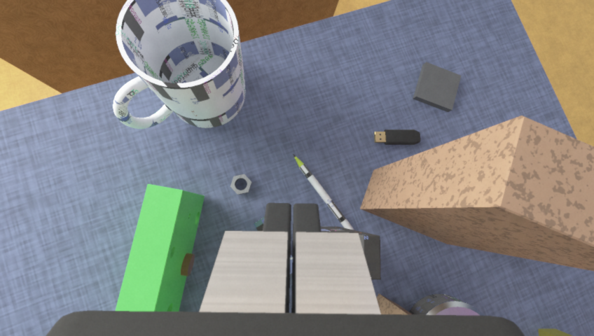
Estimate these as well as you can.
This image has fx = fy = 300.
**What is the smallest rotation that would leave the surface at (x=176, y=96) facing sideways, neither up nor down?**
0 deg.

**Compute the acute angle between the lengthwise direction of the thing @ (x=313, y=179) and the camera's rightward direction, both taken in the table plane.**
53 deg.

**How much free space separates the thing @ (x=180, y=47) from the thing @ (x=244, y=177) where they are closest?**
5.9 cm.

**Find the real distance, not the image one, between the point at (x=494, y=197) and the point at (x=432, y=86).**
24.8 cm.

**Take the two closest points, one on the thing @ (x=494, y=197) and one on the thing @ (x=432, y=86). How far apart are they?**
9.9 cm.

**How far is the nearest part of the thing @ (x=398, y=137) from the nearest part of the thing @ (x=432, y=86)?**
3.8 cm.

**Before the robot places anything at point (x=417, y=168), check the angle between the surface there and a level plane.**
90 deg.

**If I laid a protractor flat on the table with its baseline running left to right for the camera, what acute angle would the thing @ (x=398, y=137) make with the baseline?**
2 deg.

